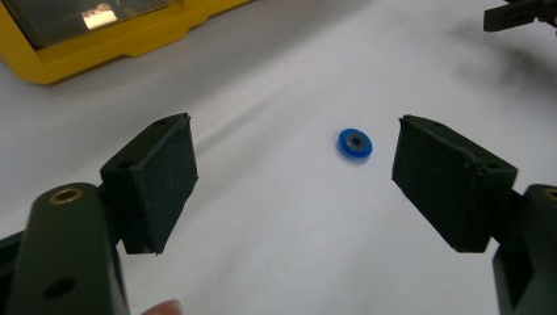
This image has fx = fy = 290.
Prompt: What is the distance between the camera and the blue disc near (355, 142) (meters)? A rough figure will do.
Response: 0.24

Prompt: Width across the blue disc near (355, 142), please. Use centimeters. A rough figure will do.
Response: 3

